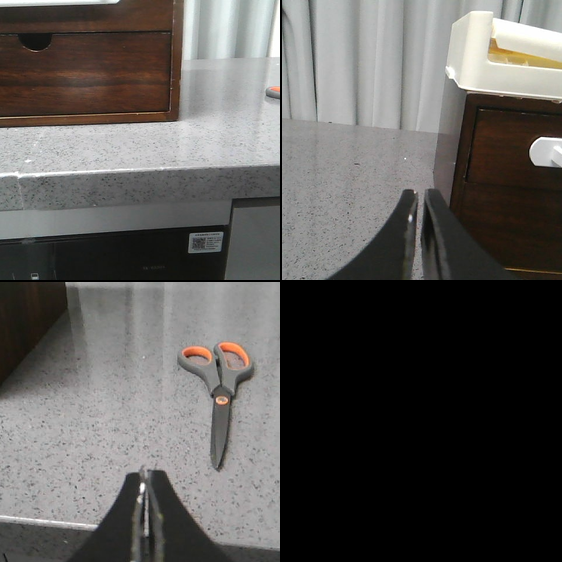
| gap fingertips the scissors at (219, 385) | 254 mm |
